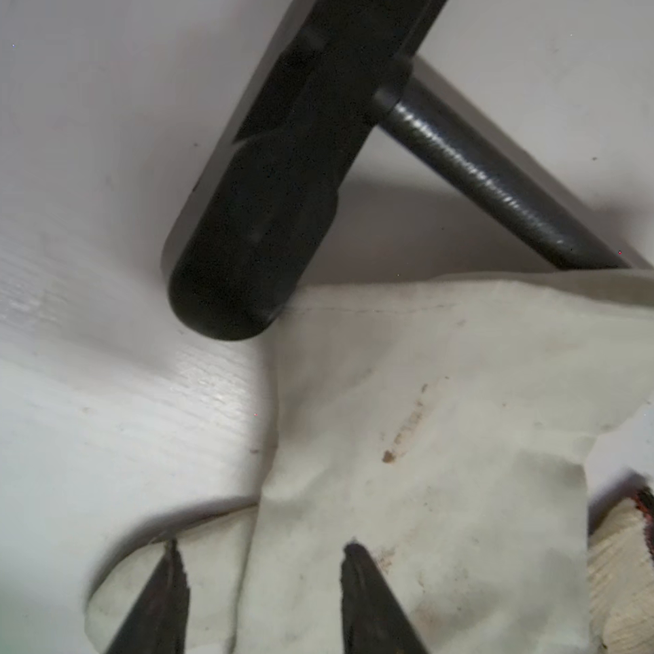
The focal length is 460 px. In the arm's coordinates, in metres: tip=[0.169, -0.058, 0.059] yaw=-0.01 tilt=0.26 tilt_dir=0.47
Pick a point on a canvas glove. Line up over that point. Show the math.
Canvas glove: pixel (421, 418)
Where the gripper would land: (222, 424)
Gap right in the picture ≈ 0.055 m
Gap up in the picture ≈ 0.007 m
Picture right, in the arm's axes = (cos(yaw), sin(yaw)) = (cos(-0.01), sin(-0.01)) = (1.000, -0.010)
Picture up, in the arm's axes = (-sin(yaw), cos(yaw)) = (0.010, 1.000)
Move = gap right × picture right + gap up × picture up = 0.055 × (1.000, -0.010) + 0.007 × (0.010, 1.000) = (0.055, 0.006) m
New position = tip + move = (0.169, -0.058) + (0.055, 0.006) = (0.224, -0.052) m
Distance to move = √(0.055² + 0.006²) = 0.055 m
Lined up to begin with (within 0.02 m)? 0.055 ≥ 0.02, so no
